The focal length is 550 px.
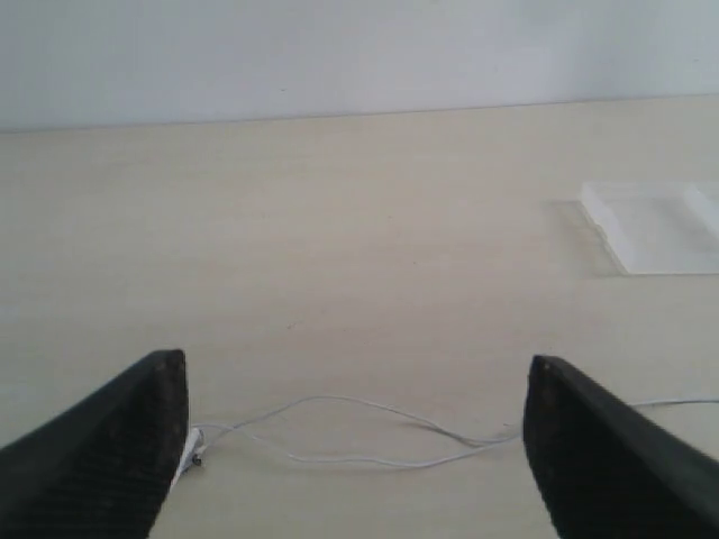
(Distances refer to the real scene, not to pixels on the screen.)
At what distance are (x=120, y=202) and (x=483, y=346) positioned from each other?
1.157 feet

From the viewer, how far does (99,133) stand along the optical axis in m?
0.64

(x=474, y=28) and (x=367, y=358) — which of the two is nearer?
(x=367, y=358)

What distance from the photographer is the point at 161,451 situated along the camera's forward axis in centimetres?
10.6

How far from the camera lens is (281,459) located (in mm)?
294

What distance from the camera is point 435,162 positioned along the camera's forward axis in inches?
22.39

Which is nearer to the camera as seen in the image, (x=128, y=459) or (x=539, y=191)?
(x=128, y=459)

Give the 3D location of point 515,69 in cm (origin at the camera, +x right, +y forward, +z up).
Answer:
(18.8, 66.5, 21.0)

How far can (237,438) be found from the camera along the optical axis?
30.6 centimetres

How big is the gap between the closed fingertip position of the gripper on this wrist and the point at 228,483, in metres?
0.20

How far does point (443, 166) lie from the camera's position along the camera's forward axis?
56.2 centimetres

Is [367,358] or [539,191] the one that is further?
[539,191]

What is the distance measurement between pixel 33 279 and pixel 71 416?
39.2 cm

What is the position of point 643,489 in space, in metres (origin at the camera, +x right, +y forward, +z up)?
(0.039, 0.077, -0.034)

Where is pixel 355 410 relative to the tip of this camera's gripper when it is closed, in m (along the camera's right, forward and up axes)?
(-0.003, 0.200, -0.064)

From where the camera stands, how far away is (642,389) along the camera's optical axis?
32.8 centimetres

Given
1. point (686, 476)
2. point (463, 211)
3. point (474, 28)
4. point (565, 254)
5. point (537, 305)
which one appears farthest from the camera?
point (474, 28)

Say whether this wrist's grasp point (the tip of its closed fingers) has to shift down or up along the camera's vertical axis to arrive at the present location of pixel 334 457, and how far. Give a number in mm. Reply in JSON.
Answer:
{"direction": "down", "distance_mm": 81}

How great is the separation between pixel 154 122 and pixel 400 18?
0.31 metres

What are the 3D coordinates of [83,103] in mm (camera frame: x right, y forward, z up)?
(-313, 639, 161)

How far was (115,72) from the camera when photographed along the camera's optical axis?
621 mm

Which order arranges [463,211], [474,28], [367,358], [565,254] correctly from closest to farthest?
[367,358], [565,254], [463,211], [474,28]

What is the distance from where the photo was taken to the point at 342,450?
29.8cm

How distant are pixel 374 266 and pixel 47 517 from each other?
363mm

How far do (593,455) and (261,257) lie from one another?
1.206ft

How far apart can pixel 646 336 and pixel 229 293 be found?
286 millimetres

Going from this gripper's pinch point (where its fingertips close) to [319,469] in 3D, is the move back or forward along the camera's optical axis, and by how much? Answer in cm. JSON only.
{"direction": "forward", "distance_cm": 17.0}
